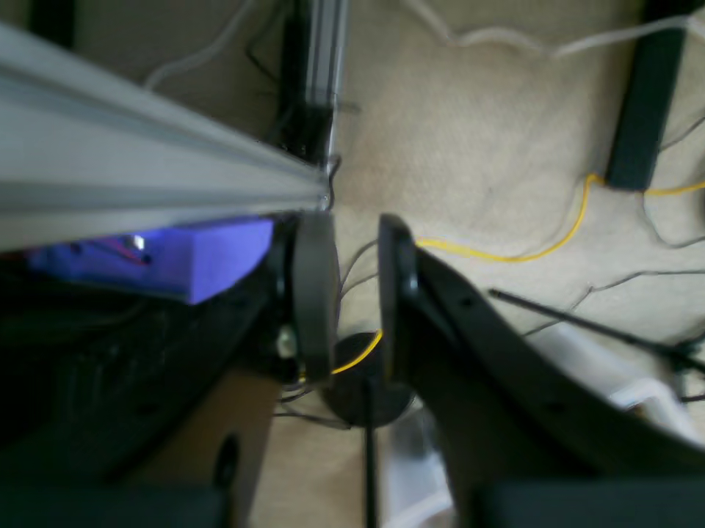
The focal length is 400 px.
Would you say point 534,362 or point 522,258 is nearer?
point 534,362

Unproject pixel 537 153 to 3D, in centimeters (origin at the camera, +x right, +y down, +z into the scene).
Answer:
(37.4, -22.4, 81.2)

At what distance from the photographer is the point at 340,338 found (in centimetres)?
89.3

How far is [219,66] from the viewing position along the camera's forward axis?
0.806 m

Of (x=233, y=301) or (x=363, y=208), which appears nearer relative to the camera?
(x=233, y=301)

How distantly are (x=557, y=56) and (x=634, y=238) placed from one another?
0.403m

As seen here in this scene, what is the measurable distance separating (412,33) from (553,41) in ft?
0.895

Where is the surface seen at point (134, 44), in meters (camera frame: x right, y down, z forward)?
(-0.438, -0.441, 0.804)

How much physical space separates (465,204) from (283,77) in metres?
0.449

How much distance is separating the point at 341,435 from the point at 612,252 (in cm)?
71.7

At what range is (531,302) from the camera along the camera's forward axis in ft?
2.828

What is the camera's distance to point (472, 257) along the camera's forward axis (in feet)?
2.800

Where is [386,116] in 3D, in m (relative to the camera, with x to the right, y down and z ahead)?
(0.069, -0.296, 0.811)

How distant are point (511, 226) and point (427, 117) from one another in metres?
0.284

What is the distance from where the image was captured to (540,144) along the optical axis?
809mm

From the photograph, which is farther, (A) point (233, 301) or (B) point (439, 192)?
(B) point (439, 192)

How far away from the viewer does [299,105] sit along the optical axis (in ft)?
2.522

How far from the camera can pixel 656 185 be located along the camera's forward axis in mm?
815

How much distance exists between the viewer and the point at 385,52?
0.789 metres

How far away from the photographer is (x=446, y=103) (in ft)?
2.630
